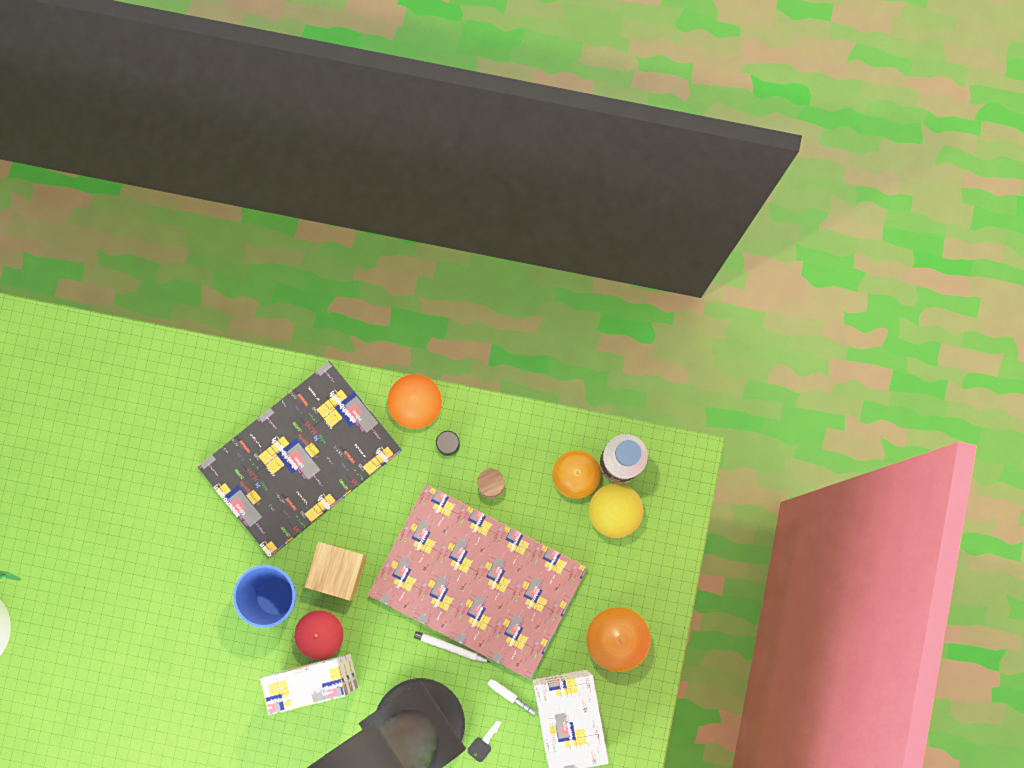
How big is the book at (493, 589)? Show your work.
Actual size ~ 22.2 cm
Edges: (397, 540), (558, 623)
Apparent size = sqrt((558 - 397)**2 + (623 - 540)**2) = 181 px
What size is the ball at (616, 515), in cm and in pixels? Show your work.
Actual size ~ 6.5 cm
Edges: (616, 483), (616, 537)
Apparent size = 537 - 483 = 54 px
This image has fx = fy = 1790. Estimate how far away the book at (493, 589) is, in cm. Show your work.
Depth = focal length * actual size / apparent size = 1790 * 22.2 / 181 = 219.5 cm
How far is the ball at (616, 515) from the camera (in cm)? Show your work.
Depth = focal length * actual size / apparent size = 1790 * 6.5 / 54 = 215.5 cm
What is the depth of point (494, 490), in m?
2.170
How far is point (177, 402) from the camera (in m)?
2.232
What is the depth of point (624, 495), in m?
2.161
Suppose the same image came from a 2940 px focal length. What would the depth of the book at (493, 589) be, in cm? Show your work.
Depth = focal length * actual size / apparent size = 2940 * 22.2 / 181 = 360.6 cm
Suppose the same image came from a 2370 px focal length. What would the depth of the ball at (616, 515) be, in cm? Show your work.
Depth = focal length * actual size / apparent size = 2370 * 6.5 / 54 = 285.3 cm
